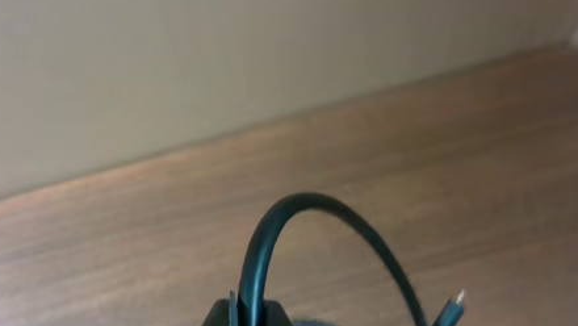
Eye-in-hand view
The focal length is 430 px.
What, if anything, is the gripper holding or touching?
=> It isn't clear that the gripper is holding anything, though a dark curved tube or cable arches up beside the dark parts at the bottom edge.
How far is point (29, 241) from me, looking through this camera? Answer in cm. A rough figure will do. Reply in plain English.
=> The distance from the camera to point (29, 241) is 45 centimetres.
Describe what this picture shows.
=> A dark, curved tube-like or cable-like object arches up from the bottom edge in front of a blurry brown wood-look surface, with a plain pale area behind it.
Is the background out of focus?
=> Yes, it's blurry.
Assess if point (101, 230) is at a larger distance from the camera than point (476, 318). True or false?
=> true
What distance separates point (130, 283) from the camera? Answer in cm. A rough figure will do. Reply in plain English.
=> By my estimate, point (130, 283) is 41 centimetres from the camera.
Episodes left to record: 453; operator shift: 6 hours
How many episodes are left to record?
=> There are 453 episodes left to record.
From where this photo was taken, how far away is the pale wall @ (162, 36)? Answer in cm. A rough figure will do. Reply in plain English.
=> The camera is separated from the pale wall @ (162, 36) by 43 centimetres.
